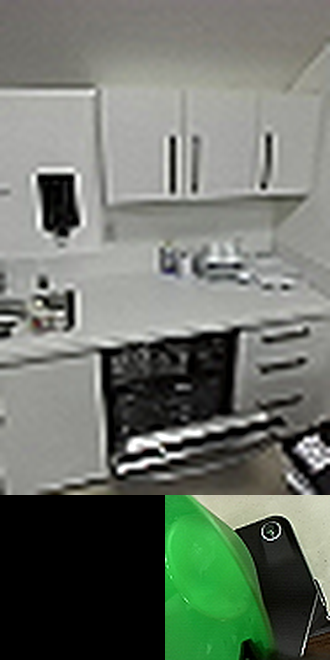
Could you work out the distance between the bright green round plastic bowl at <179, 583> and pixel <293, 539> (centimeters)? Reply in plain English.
Around 35 centimeters.

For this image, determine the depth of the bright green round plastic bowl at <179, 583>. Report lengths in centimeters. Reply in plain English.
Estimated at 19 centimeters.

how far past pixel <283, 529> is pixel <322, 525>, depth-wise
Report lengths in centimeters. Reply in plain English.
Pixel <322, 525> sits 26 centimeters further back.

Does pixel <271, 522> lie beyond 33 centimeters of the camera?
yes

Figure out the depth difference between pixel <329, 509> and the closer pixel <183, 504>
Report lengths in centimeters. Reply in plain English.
The gap is 57 centimeters.

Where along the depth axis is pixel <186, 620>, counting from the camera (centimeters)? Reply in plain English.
Somewhere near 18 centimeters.

